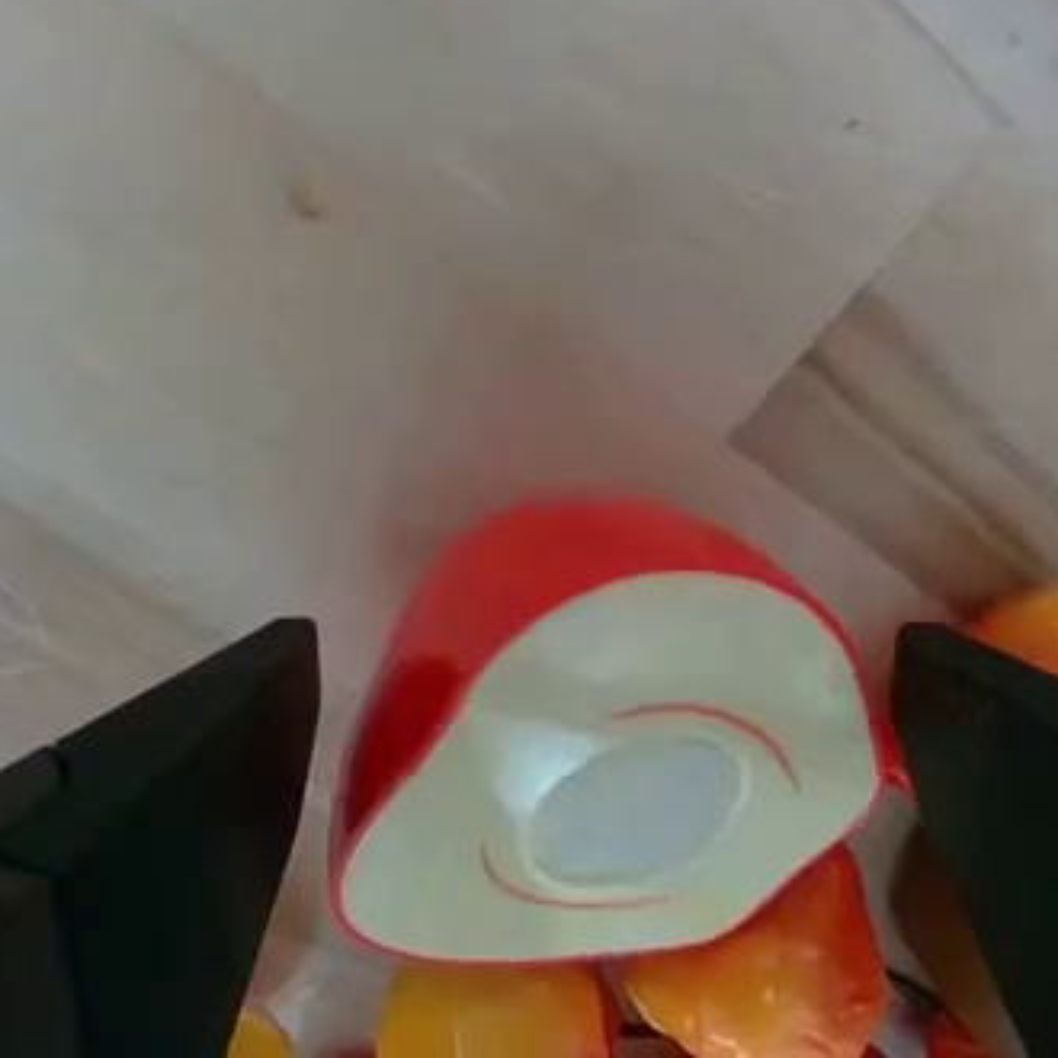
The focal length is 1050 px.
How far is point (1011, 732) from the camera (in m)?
0.085
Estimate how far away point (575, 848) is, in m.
0.100
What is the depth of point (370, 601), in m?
0.122
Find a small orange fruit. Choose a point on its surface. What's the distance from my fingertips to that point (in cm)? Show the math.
Where the fingertips would meet: at (617, 664), depth ≈ 10.9 cm
Small orange fruit: at (463, 1011), depth ≈ 12.7 cm
Ahead = object depth - fingertip depth = 12.7 - 10.9 = 1.8 cm
Right of the fingertips ≈ -1.7 cm
Down from the fingertips ≈ 4.5 cm
Distance = √(ahead² + right² + down²) = √(1.8² + (-1.7)² + 4.5²) = 5.1 cm
